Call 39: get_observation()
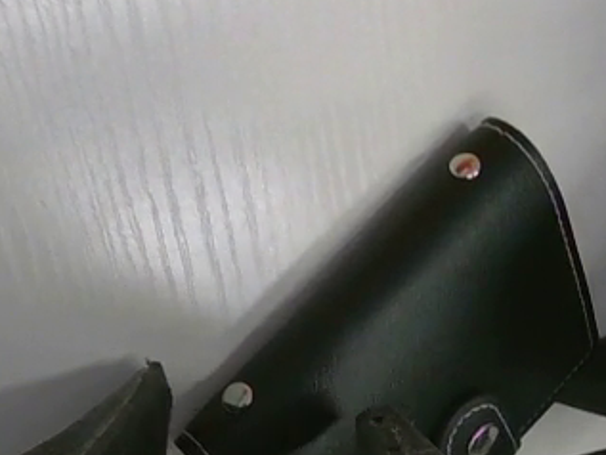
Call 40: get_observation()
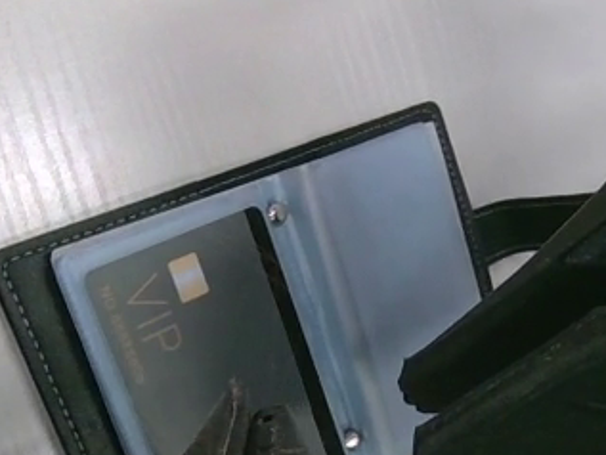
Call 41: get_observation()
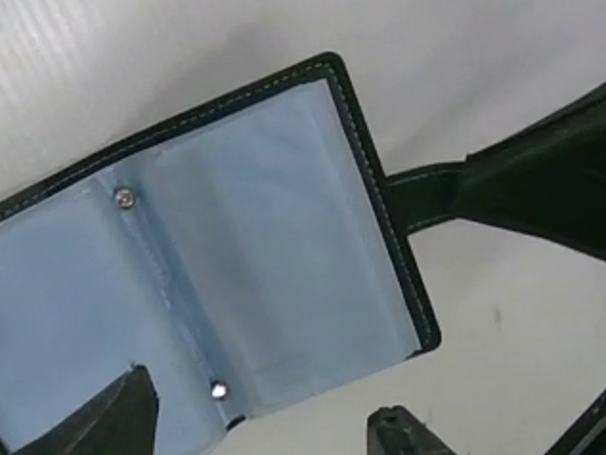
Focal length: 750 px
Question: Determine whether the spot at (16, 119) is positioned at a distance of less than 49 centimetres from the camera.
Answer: Yes

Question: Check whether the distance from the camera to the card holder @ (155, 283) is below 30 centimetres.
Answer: Yes

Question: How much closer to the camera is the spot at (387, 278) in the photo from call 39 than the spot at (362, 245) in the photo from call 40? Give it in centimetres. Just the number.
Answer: 6.5

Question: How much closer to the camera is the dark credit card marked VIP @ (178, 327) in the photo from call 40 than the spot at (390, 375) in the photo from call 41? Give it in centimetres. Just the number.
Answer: 12.4

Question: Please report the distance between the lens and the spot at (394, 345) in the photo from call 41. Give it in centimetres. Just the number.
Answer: 23.8

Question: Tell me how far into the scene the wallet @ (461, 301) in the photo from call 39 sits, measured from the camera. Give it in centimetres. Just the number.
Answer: 16.9

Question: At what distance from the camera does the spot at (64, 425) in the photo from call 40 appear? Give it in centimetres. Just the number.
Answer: 17.0

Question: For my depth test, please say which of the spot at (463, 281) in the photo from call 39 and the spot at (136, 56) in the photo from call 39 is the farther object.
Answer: spot at (463, 281) in the photo from call 39

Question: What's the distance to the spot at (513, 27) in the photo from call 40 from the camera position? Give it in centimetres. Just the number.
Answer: 29.7

